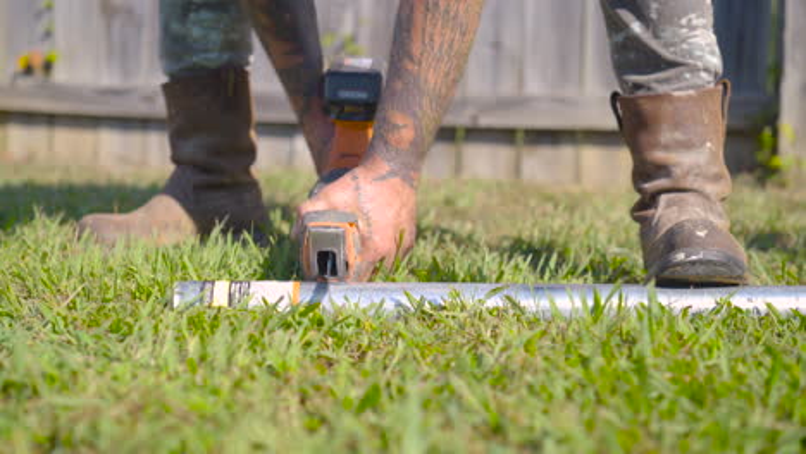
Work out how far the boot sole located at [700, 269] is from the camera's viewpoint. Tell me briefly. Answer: Looks like 4.0ft.
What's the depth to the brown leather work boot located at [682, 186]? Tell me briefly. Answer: The depth is 4.3ft.
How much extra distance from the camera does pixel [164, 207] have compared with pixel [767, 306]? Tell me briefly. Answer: Estimated 1.3ft.
